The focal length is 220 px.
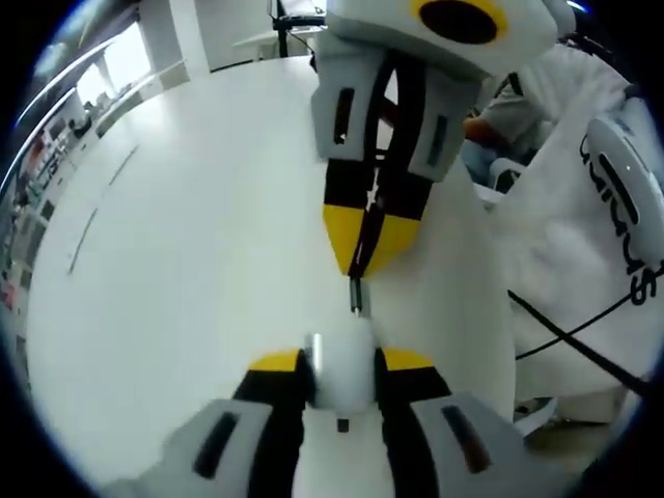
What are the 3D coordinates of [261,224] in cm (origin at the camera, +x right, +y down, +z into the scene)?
(-6.0, -1.8, 17.1)

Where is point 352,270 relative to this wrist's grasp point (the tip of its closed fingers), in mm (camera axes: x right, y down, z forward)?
(12, -37, 5)

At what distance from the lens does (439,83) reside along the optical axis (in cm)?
7.0

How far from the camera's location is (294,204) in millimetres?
180

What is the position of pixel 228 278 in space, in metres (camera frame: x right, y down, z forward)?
(-0.080, 0.024, 0.149)

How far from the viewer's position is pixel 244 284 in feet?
0.483

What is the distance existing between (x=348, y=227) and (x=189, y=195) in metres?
0.188

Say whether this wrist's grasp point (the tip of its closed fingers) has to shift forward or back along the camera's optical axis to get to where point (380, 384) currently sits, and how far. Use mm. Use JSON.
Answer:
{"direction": "back", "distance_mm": 42}

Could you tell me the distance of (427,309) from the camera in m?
0.138

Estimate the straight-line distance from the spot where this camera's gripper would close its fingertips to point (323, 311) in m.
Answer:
0.018

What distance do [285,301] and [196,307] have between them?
0.239 feet

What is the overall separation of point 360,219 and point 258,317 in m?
0.094

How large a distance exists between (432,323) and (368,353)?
63 mm

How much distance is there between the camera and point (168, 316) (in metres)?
0.132

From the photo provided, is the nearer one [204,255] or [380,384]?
[380,384]

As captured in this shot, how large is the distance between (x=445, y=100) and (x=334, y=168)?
0.064m

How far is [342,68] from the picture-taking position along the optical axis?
69mm

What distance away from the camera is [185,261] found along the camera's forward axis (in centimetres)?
15.5

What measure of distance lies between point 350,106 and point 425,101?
0.115ft

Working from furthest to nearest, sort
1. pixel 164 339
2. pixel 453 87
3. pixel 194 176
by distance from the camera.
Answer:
pixel 194 176, pixel 164 339, pixel 453 87

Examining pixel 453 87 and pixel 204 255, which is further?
pixel 204 255

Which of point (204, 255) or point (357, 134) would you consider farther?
point (204, 255)

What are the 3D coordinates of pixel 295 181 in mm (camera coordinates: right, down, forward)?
(-37, -61, 193)

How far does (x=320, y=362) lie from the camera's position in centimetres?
9.2

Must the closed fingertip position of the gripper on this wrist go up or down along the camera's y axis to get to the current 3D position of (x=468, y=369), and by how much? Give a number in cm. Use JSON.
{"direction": "down", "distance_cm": 3.6}

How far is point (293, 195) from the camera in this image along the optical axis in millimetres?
185

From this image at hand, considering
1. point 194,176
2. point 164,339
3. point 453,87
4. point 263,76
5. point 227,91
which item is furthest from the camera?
point 263,76
